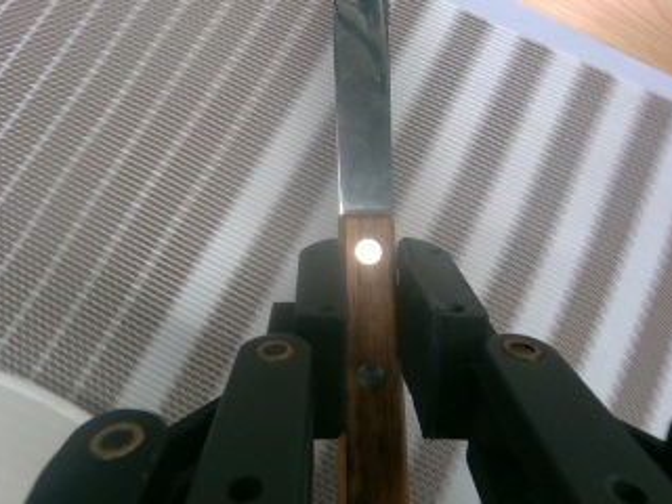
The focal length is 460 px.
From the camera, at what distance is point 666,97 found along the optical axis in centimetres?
15.5

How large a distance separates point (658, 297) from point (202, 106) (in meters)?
0.153

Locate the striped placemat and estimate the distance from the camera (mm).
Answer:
(97, 158), 138 mm

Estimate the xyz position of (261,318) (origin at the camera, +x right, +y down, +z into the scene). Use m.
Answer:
(-0.021, 0.019, 0.130)

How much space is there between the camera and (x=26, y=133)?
0.139 m

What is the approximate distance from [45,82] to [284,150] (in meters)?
0.080

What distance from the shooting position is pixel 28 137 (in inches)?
5.47

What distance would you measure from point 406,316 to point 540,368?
27 millimetres

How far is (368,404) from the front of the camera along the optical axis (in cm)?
8.6

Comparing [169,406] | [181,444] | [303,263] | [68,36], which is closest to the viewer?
[181,444]

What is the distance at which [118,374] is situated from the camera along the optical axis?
12.5 cm

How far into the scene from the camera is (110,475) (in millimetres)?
51

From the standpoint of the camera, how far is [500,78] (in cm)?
15.2

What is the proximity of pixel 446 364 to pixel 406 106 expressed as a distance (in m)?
0.098

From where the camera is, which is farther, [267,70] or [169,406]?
[267,70]

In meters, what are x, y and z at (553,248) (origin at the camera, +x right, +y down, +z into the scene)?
(0.066, -0.001, 0.140)

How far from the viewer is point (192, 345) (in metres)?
0.128

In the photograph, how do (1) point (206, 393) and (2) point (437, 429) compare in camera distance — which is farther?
(1) point (206, 393)

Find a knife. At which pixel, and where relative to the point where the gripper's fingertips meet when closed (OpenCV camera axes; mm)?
[364,127], offset (-1, -33, -17)
